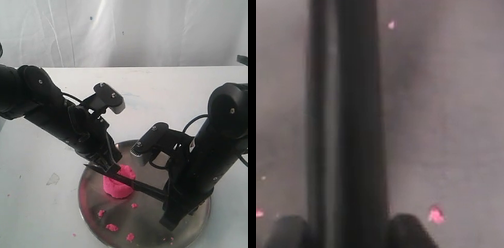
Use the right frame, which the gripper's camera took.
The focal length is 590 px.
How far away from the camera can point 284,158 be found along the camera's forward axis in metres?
0.17

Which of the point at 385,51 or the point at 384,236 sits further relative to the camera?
the point at 385,51

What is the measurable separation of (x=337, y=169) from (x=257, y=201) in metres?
0.07

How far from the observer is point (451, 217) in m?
0.17

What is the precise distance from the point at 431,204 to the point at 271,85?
0.06 m

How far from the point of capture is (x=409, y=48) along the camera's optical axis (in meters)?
0.17

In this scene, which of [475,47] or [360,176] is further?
[475,47]

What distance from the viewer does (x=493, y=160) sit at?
0.17m

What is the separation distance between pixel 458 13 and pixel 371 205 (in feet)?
0.25

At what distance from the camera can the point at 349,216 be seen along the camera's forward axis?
4.13 inches

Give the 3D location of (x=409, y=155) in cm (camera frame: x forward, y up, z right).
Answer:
(17.0, -0.9, 0.8)

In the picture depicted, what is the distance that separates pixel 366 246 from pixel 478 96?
0.07 meters

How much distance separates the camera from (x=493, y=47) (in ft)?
0.54

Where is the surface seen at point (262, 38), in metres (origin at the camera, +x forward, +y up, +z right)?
(0.165, 0.024, -0.033)

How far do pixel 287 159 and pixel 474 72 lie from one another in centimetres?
5.8

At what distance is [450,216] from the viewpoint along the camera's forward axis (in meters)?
0.17

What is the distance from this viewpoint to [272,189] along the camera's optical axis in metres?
0.17

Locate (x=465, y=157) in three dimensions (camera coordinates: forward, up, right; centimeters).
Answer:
(17.0, -0.9, 2.4)

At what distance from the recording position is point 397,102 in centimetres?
16.7
